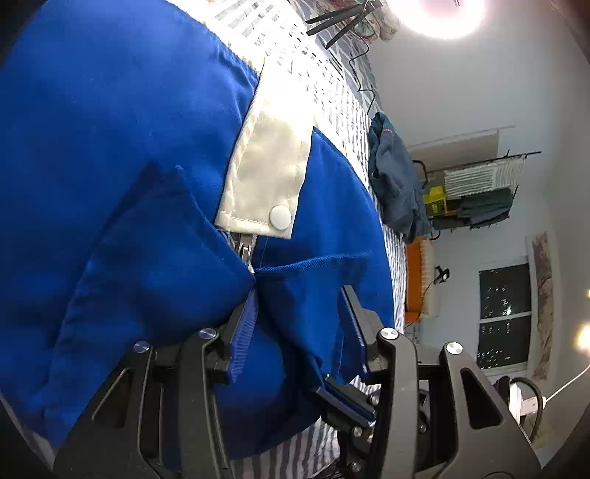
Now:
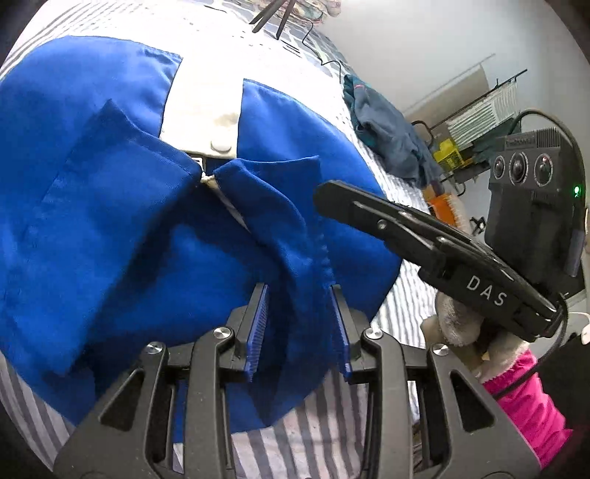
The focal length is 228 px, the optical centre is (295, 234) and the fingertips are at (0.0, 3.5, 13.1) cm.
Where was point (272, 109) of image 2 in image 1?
[329, 174]
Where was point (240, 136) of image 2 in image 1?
[298, 210]
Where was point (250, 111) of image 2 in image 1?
[312, 174]
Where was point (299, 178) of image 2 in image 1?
[346, 277]
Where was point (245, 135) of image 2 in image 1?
[302, 207]
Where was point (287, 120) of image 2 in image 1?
[337, 190]
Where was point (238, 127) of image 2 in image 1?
[299, 199]
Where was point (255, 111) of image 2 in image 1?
[315, 174]
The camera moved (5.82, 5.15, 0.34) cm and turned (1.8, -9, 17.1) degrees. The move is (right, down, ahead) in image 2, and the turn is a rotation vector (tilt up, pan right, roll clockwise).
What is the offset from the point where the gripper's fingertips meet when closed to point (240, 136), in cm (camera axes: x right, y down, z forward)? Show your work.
Same point in image 1: (298, 210)
Lens distortion: small
With the camera's turn undone = (298, 210) rotated by (-1.8, 9, -17.1) degrees = (327, 212)
Disparity in x = 327 - 240 = 87 px
Pixels from centre = 327 - 295 = 32 px
Depth = (focal length * move right - pixels from centre * move ahead) / disparity = (228 * 5.82 - 32 * 0.34) / 87 = (1326.96 - 10.88) / 87 = 1316.08 / 87 = 15.1 cm
Right of the camera ≈ -4.0 cm
Down from the camera ≈ -7.2 cm
From the fingertips = (right, down, depth) - fingertips = (-4.0, -7.2, 15.1) - (0.0, 3.5, 13.1) = (-4.0, -10.7, 2.0) cm
If I closed now, would that point be between the fingertips? no
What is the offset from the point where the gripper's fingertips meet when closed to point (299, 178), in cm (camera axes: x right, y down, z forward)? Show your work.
Same point in image 1: (346, 277)
Lens distortion: small
With the camera's turn undone = (346, 277) rotated by (-1.8, 9, -17.1) degrees = (398, 263)
Disparity in x = 398 - 299 = 99 px
Pixels from centre = 398 - 295 = 103 px
Depth = (focal length * move right - pixels from centre * move ahead) / disparity = (228 * 5.82 - 103 * 0.34) / 99 = (1326.96 - 35.02) / 99 = 1291.94 / 99 = 13.0 cm
Right of the camera = (x - centre x) * depth / focal length = (299 - 295) * 13.0 / 228 = 0.2 cm
Down from the camera = (y - centre y) * depth / focal length = (178 - 234) * 13.0 / 228 = -3.2 cm
From the fingertips = (right, down, depth) - fingertips = (0.2, -3.2, 13.0) - (0.0, 3.5, 13.1) = (0.2, -6.7, -0.1) cm
If I closed now, would that point be between the fingertips? no
